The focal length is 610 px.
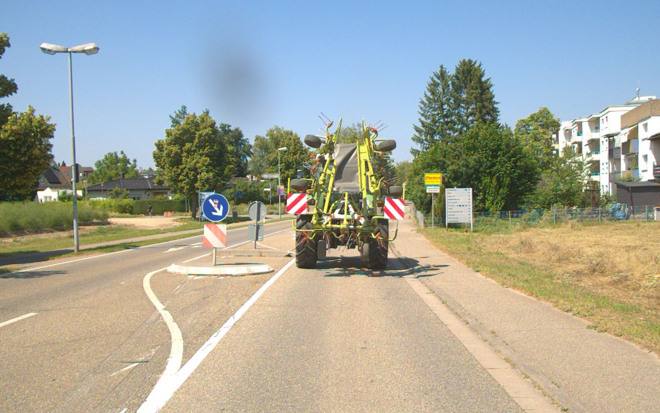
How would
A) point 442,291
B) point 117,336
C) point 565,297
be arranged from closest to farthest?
point 117,336, point 565,297, point 442,291

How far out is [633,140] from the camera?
56160 mm

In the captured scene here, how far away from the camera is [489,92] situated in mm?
78049

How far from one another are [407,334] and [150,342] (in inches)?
120

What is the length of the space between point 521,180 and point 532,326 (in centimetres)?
3268

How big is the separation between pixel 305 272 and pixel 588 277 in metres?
6.31

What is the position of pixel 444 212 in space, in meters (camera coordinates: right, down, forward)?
(6.76, 0.35, 35.88)

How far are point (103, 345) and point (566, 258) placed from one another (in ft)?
40.7

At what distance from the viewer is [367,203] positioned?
14.6 m

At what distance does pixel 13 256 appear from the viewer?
78.0ft

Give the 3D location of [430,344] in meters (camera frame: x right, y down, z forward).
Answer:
(1.15, 1.51, 6.98)

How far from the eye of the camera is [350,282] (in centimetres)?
1273

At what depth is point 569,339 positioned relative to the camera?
6.83m

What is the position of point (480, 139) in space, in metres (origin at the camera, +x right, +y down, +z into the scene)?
(9.62, -4.10, 38.68)

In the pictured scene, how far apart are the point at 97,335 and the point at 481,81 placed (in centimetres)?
7726

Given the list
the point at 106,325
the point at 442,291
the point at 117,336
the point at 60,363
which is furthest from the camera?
the point at 442,291

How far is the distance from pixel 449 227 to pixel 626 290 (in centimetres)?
2455

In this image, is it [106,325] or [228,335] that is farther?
[106,325]

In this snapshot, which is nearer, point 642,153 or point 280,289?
point 280,289

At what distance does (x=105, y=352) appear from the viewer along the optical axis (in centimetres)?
655

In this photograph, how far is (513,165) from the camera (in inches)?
1517

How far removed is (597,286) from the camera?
11.7 m

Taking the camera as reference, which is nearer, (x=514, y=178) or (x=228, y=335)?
(x=228, y=335)
